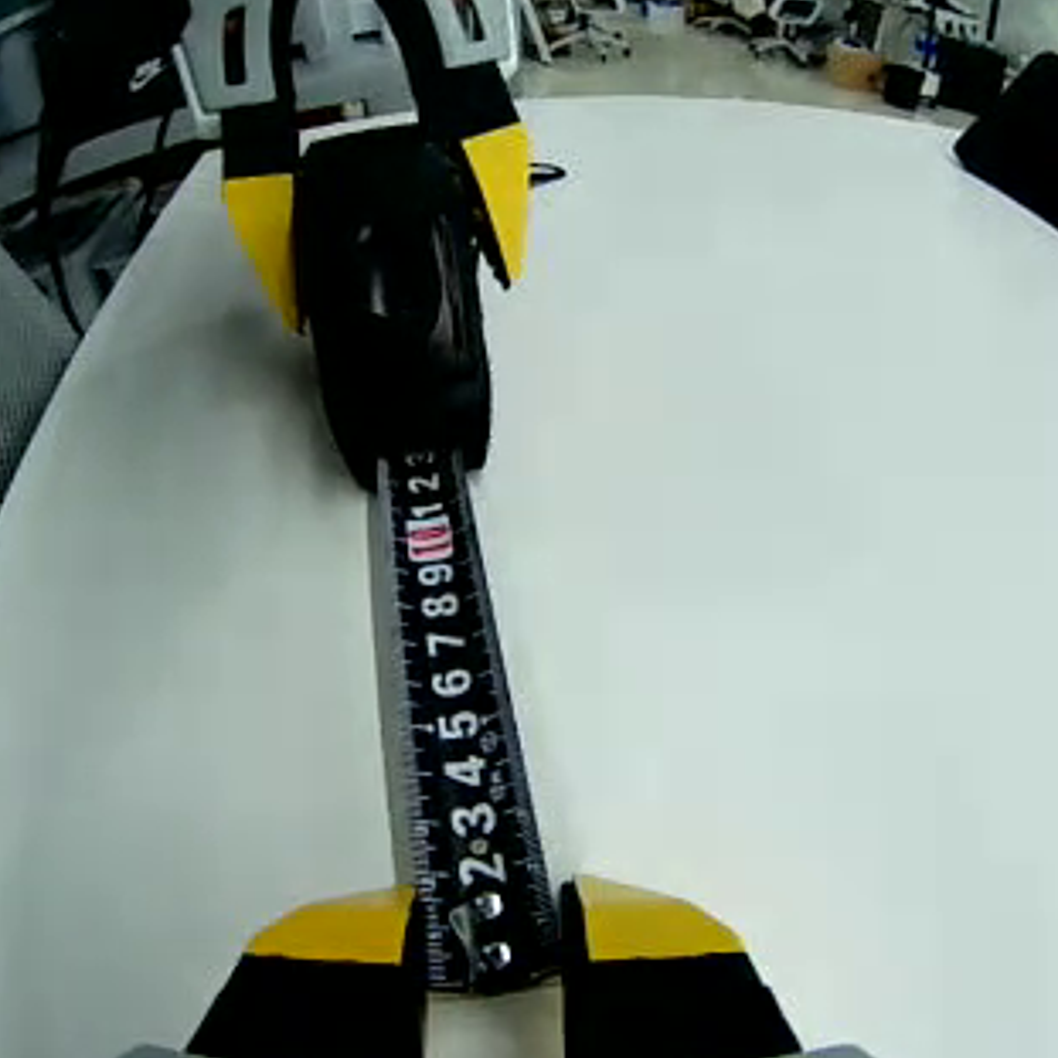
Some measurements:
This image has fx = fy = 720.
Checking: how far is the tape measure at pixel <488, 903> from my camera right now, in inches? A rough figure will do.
4 in
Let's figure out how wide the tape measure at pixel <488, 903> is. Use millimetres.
25 mm
